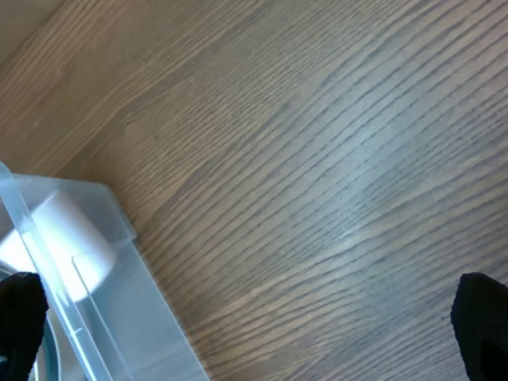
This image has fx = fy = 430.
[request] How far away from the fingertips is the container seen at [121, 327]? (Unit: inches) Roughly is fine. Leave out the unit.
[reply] 14
